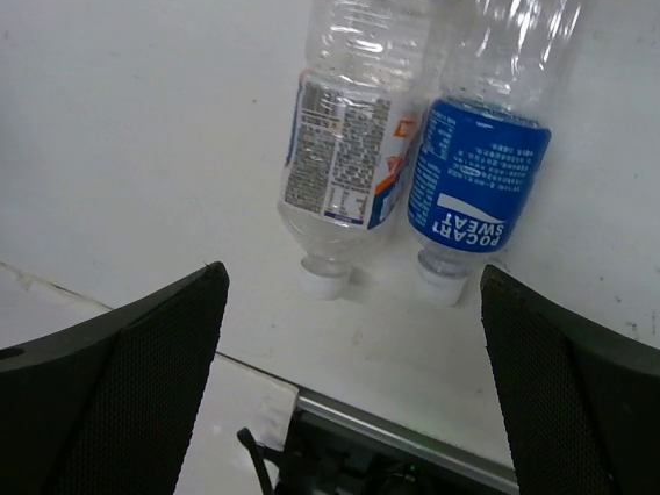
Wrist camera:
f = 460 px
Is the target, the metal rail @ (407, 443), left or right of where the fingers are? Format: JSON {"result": "right"}
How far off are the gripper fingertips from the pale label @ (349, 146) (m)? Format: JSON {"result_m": 0.102}
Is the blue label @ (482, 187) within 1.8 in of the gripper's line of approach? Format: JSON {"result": false}
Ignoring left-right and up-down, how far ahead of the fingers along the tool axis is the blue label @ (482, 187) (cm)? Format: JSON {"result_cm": 7.3}
